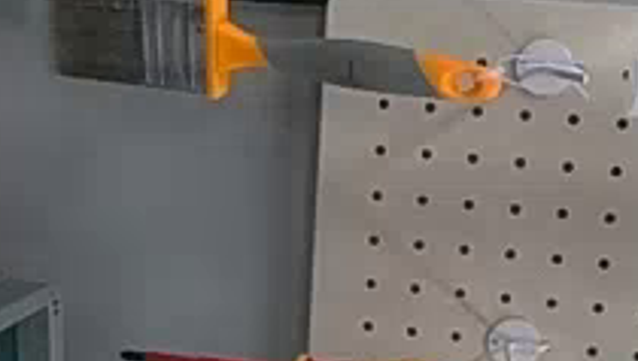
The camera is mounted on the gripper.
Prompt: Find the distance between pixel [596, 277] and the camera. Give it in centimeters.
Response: approximately 39 cm

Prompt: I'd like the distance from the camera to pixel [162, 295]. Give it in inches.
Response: approximately 20 in

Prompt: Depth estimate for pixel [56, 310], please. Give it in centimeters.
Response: approximately 35 cm

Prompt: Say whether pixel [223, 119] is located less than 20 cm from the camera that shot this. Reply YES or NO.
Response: NO

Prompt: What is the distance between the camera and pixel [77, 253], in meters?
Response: approximately 0.51 m

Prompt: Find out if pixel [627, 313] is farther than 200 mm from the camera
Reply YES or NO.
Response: YES

